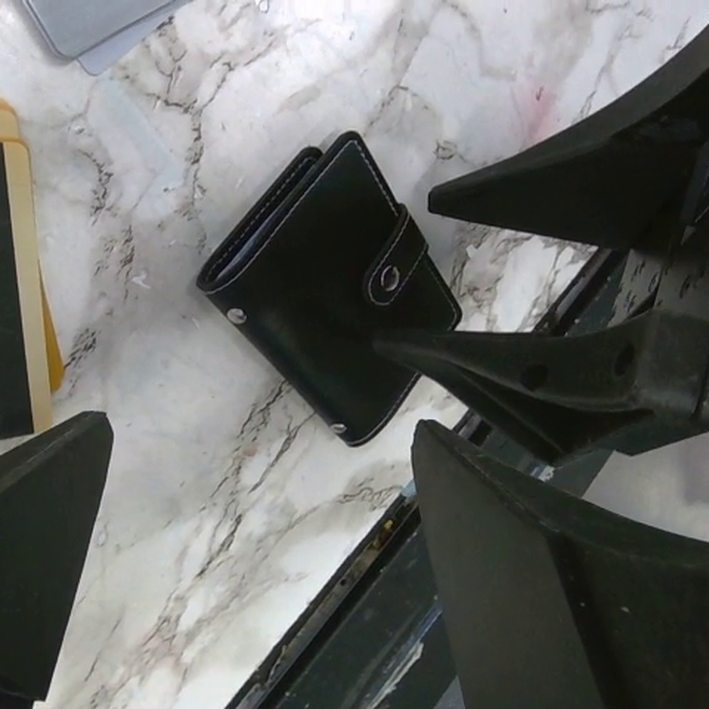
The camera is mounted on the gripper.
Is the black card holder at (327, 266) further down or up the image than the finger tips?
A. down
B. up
B
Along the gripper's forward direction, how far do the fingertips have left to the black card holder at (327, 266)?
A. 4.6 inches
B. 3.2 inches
B
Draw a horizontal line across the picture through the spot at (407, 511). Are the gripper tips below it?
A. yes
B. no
B
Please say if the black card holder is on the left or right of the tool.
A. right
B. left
A
